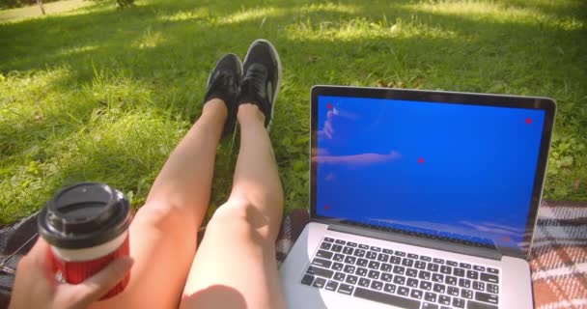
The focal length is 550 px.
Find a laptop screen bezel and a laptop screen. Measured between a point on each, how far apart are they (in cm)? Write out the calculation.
Laptop screen bezel: pixel (453, 100), depth ≈ 80.5 cm
Laptop screen: pixel (428, 167), depth ≈ 85.0 cm
Difference across the image ≈ 10.1 cm
Depth difference = 85.0 − 80.5 = 4.5 cm
Total distance = √(difference across the image² + depth difference²) = √(10.1² + 4.5²) = 11.1 cm
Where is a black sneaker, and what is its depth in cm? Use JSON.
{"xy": [261, 78], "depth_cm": 143.8}
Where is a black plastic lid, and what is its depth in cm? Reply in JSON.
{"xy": [84, 216], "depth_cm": 54.1}
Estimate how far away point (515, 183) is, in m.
0.808
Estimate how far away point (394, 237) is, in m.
0.886
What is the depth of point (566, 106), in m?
1.365
